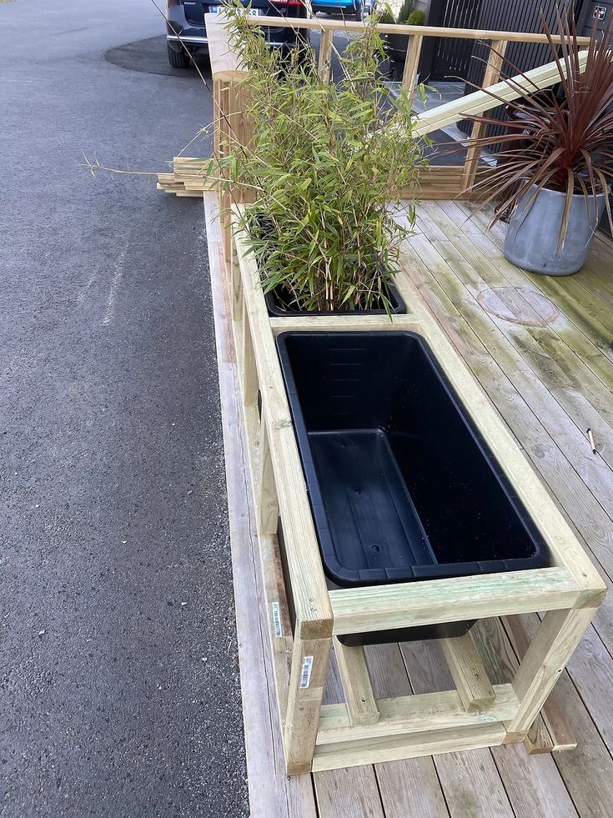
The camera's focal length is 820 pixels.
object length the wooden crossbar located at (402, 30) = 1.57 metres.
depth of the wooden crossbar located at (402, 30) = 3.79 metres.
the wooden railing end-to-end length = 1.66 metres.
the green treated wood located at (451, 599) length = 0.50 metres.
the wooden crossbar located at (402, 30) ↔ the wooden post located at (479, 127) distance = 0.63 metres.
